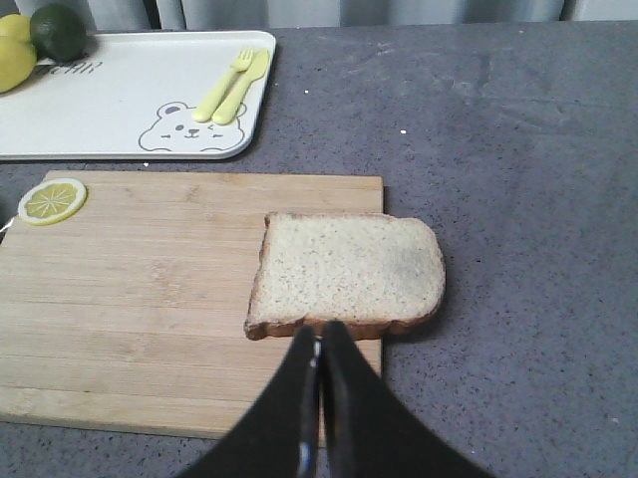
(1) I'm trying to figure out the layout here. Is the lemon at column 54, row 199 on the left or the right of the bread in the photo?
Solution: left
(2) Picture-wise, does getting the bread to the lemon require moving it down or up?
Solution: up
